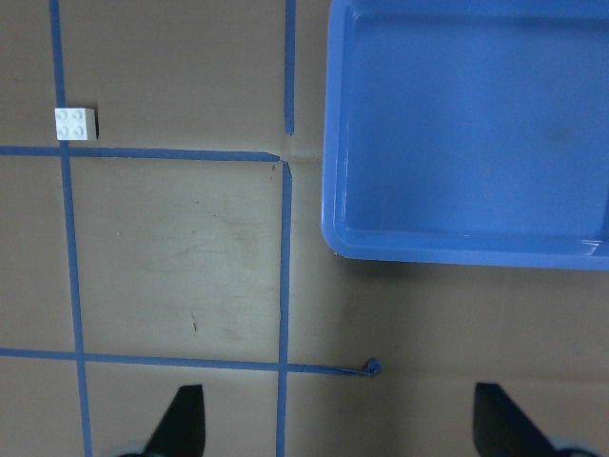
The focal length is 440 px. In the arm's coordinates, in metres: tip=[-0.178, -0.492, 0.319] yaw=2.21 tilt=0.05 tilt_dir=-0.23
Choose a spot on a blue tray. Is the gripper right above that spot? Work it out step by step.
Blue tray: pixel (466, 148)
Spot straight below the gripper: (332, 244)
Error right in the image ≈ 0.140 m
Error up in the image ≈ 0.094 m
Image right, in the arm's axes = (cos(yaw), sin(yaw)) = (cos(2.21), sin(2.21)) = (-0.597, 0.803)
Image up, in the arm's axes = (-sin(yaw), cos(yaw)) = (-0.803, -0.597)
Move = error right * image right + error up * image up = 0.140 * (-0.597, 0.803) + 0.094 * (-0.803, -0.597) = (-0.159, 0.056) m
Goal = tip + move = (-0.178, -0.492) + (-0.159, 0.056) = (-0.337, -0.436) m
Length of the move = sqrt((-0.159)^2 + 0.056^2) = 0.169 m
Lined up (within 0.02 m)? 0.169 >= 0.02, so no
